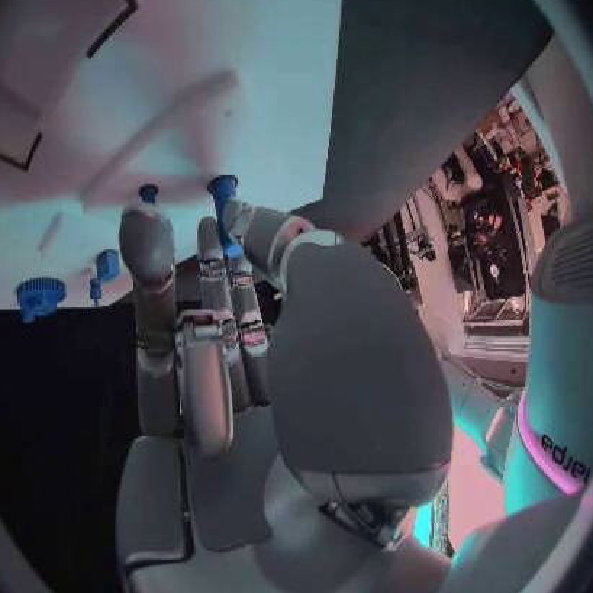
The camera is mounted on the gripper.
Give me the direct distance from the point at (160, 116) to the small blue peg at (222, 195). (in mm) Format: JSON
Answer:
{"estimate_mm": 58}
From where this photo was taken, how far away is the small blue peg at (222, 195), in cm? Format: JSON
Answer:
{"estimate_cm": 11.4}
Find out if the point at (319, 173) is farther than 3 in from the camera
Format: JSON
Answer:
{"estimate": true}
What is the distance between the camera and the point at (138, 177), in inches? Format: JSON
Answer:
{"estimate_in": 3.1}
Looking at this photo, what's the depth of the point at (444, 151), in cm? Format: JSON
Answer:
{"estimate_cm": 19.1}
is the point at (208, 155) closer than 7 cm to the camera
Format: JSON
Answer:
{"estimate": false}
